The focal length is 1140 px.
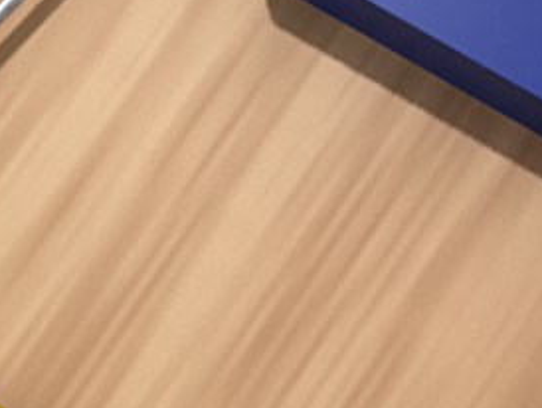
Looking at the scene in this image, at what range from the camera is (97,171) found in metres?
0.209

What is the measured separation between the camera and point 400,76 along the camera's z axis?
206 millimetres

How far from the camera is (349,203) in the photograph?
0.670 ft

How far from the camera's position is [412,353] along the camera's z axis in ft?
0.657

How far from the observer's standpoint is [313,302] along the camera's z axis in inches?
7.99

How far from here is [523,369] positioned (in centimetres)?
19.8

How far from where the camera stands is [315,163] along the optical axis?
0.206 metres
